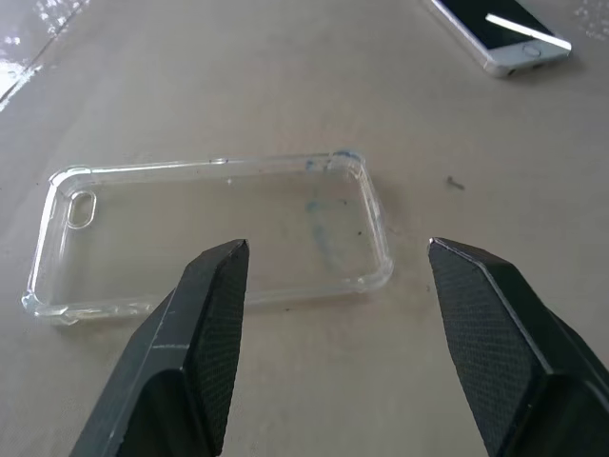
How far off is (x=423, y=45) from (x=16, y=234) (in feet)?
0.74

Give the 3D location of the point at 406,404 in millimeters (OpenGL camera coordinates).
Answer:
(32, -55, -117)

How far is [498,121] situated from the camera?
187mm

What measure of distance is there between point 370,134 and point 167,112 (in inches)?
3.82

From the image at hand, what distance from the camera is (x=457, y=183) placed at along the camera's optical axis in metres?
0.17

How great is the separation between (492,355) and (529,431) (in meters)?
0.01

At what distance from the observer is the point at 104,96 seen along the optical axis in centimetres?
18.3

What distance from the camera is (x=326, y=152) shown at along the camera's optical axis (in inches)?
6.78

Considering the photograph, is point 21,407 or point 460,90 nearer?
point 21,407

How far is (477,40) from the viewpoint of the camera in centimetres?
21.5

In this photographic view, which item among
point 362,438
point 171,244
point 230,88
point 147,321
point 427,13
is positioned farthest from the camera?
point 427,13

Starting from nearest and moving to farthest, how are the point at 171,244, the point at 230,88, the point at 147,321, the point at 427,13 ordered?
the point at 147,321 → the point at 171,244 → the point at 230,88 → the point at 427,13

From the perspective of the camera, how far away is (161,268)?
140mm

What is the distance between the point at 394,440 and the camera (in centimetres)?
11.1

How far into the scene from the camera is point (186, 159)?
16.5 cm

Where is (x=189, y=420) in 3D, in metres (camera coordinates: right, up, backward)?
(-0.019, -0.031, -0.061)

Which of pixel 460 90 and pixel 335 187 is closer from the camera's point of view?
pixel 335 187

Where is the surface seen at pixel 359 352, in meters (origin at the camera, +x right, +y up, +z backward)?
(0.019, -0.042, -0.128)

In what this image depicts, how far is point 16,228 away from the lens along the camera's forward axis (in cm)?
14.5

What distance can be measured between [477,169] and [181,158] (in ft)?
0.44

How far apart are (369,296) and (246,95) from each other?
0.384 feet

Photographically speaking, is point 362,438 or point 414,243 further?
point 414,243
